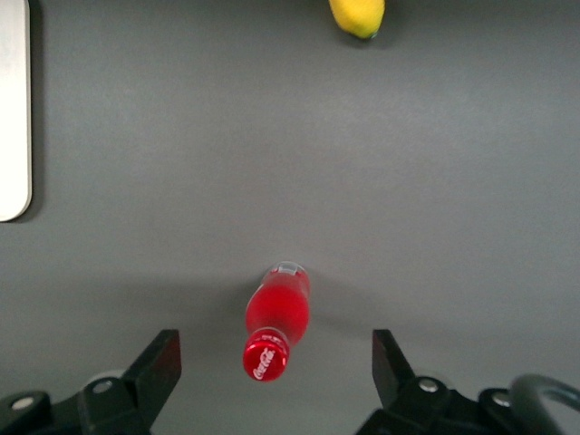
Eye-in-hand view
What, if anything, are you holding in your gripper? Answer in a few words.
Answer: Nothing, the gripper is open
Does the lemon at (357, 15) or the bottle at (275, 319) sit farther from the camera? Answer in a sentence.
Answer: In terms of distance to the camera, between the lemon at (357, 15) and the bottle at (275, 319) the larger belongs to the lemon.
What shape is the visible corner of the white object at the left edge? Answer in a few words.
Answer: Smoothly rounded
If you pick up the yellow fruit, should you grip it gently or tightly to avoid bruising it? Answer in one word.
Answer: Gently
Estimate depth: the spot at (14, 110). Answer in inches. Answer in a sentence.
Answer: The spot at (14, 110) is at a depth of 15.3 inches.
